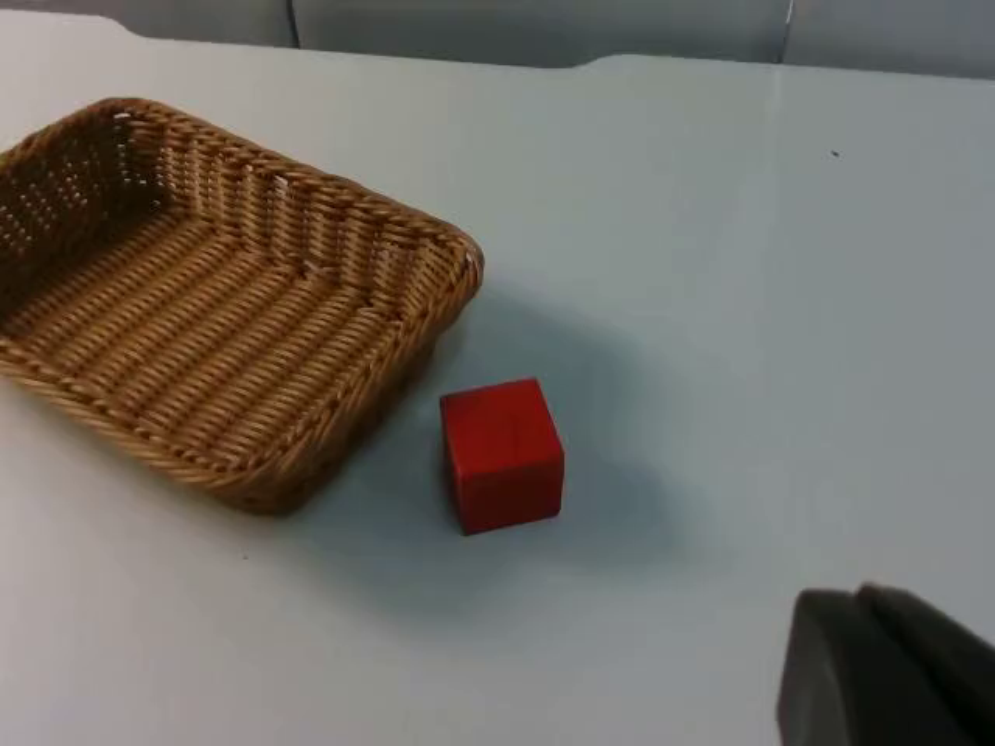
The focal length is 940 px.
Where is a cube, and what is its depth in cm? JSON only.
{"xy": [499, 431], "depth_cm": 43.1}
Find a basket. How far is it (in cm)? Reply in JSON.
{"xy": [223, 303], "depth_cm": 55.1}
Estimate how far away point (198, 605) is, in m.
0.43
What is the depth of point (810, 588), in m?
0.43
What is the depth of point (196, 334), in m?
0.54
